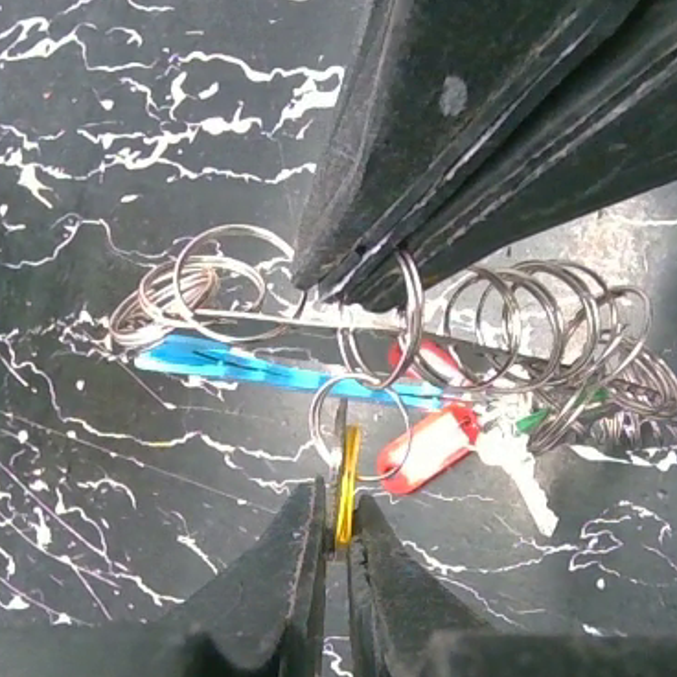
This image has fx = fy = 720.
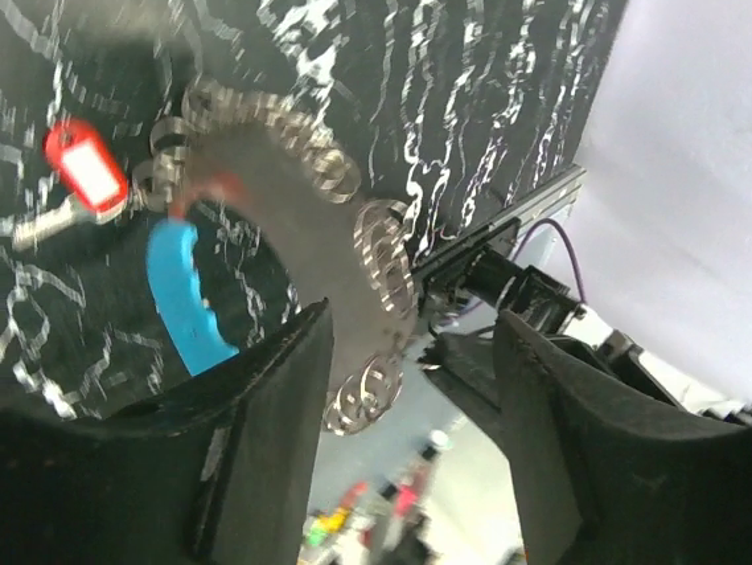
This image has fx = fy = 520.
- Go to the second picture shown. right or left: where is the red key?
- Left.
